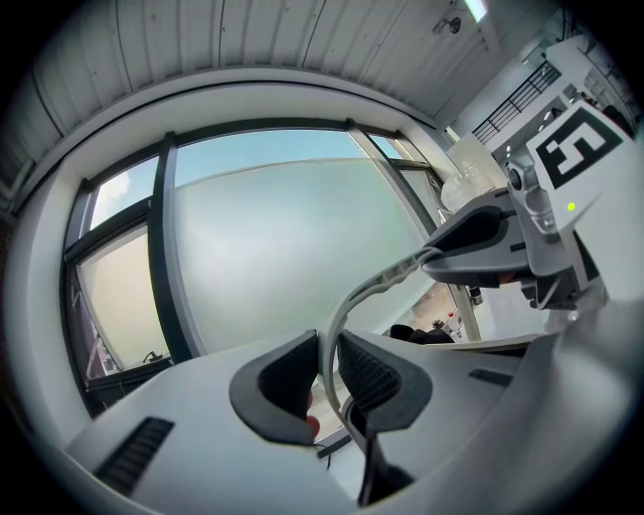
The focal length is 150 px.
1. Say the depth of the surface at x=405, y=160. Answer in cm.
134.6 centimeters.
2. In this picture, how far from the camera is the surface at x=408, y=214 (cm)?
116.4 centimeters.
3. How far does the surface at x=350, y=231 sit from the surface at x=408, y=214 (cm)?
63.7 centimeters.
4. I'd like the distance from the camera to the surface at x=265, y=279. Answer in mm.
680 millimeters.
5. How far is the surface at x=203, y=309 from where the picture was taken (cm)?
55.2 centimeters.
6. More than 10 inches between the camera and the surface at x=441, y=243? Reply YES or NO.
NO.
